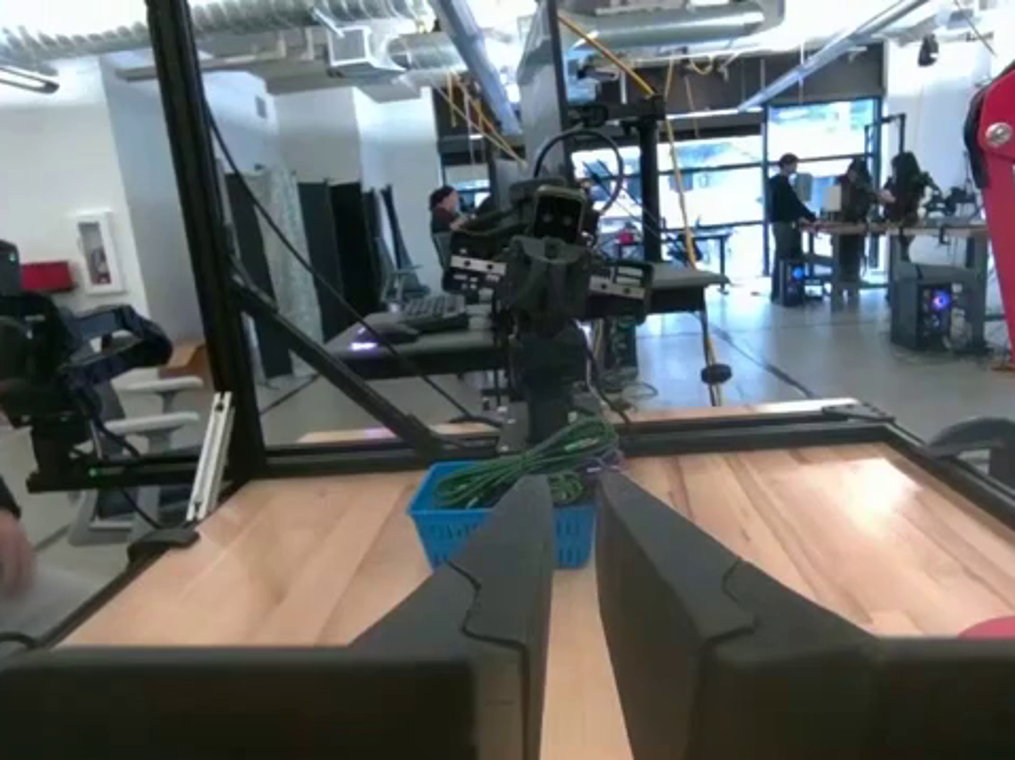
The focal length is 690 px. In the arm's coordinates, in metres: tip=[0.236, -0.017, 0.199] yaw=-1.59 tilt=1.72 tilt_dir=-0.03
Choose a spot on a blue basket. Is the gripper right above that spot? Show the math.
Blue basket: at (443, 526)
Going straight down, the gripper lands: below the image
Offset right in the image ≈ -0.077 m
Offset up in the image ≈ 0.387 m
Image right, in the arm's axes = (cos(yaw), sin(yaw)) = (cos(-1.59), sin(-1.59)) = (-0.019, -1.000)
Image up, in the arm's axes = (-sin(yaw), cos(yaw)) = (1.000, -0.019)
Move = offset right · image right + offset up · image up = -0.077 · (-0.019, -1.000) + 0.387 · (1.000, -0.019) = (0.388, 0.070) m
Goal = tip + move = (0.236, -0.017) + (0.388, 0.070) = (0.624, 0.053) m
Length of the move = √(0.388² + 0.070²) = 0.394 m
Lined up (within 0.02 m)? 0.394 ≥ 0.02, so no
